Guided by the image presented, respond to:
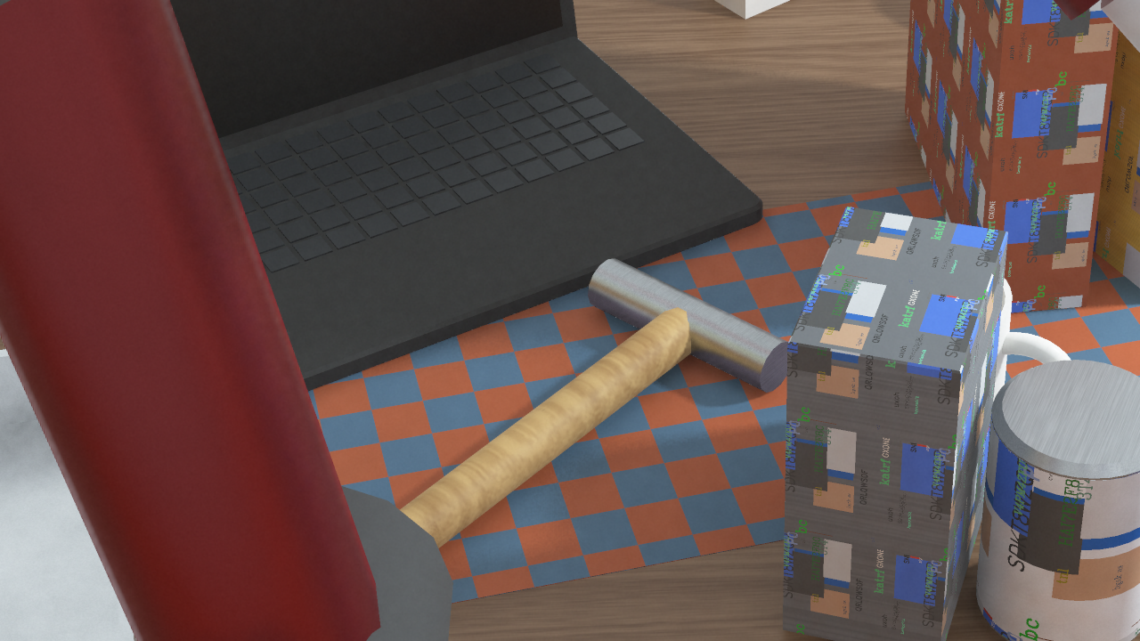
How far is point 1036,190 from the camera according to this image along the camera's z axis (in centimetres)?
113.7

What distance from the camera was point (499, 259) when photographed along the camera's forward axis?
1.218 meters

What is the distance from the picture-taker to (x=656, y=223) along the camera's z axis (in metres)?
1.237

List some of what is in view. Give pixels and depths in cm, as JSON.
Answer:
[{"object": "laptop", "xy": [439, 165], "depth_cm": 128.8}]

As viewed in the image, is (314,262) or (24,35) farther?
(314,262)

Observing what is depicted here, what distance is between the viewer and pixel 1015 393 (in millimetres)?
963

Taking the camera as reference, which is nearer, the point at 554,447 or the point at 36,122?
the point at 36,122

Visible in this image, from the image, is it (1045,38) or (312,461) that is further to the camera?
(1045,38)

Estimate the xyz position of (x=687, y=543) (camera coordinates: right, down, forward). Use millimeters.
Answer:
(53, 101, 1061)

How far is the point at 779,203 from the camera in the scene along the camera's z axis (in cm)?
126.9

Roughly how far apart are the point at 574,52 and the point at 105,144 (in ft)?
2.653

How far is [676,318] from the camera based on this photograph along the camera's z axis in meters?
1.151

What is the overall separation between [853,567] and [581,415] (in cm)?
17.9

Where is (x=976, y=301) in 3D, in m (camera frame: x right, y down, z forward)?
(0.162, -0.008, 0.932)

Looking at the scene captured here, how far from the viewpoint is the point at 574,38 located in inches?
54.73

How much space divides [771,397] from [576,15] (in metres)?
0.383

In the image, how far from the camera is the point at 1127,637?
992mm

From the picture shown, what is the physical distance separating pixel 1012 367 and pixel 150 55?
2.137ft
